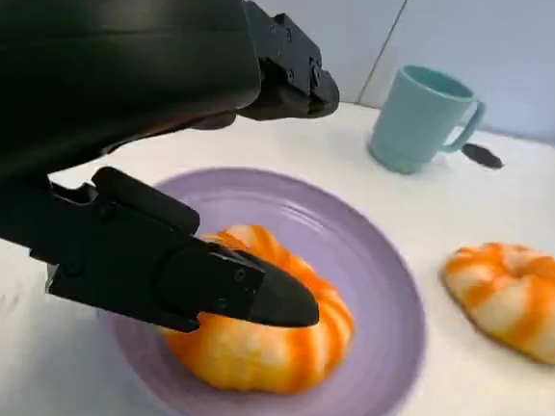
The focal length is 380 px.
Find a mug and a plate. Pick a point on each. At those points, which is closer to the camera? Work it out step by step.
Mug: pixel (420, 118), depth ~ 37.4 cm
Plate: pixel (377, 282), depth ~ 27.1 cm
Comparison: 27.1 < 37.4
Closer to the camera: plate
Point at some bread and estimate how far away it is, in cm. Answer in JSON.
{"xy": [271, 350], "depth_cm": 18.0}
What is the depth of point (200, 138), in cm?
37.7
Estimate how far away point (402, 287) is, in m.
0.259
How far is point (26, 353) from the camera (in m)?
0.190
